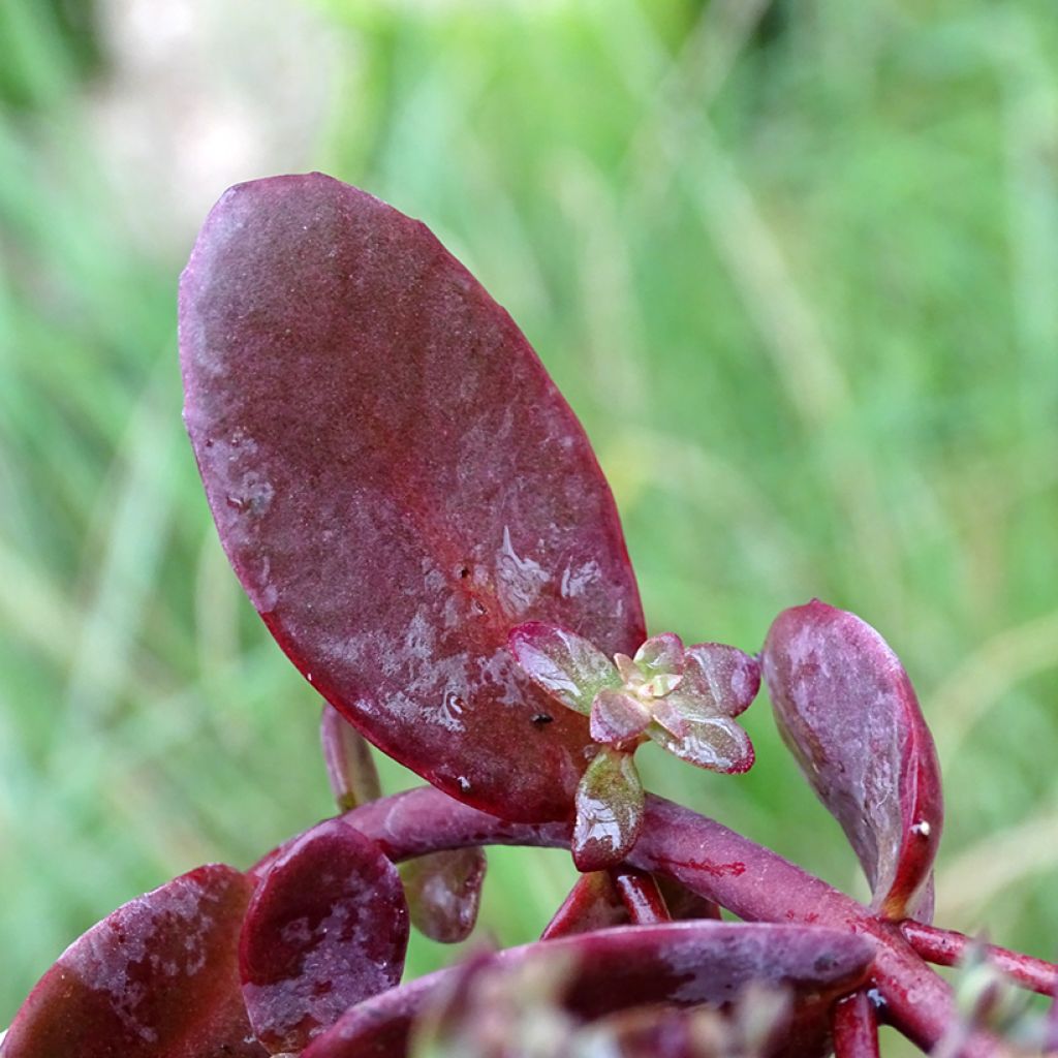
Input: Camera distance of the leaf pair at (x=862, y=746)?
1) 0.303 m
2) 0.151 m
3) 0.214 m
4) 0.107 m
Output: 4
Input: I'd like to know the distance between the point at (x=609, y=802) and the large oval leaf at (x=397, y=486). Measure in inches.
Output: 0.8 in.
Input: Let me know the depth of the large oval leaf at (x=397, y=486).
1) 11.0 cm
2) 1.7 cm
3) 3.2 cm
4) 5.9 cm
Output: 1
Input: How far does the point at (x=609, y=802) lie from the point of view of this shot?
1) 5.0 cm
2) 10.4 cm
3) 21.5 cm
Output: 2
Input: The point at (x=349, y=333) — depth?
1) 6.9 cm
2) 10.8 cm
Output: 2
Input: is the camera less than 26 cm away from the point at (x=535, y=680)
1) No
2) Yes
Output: 2
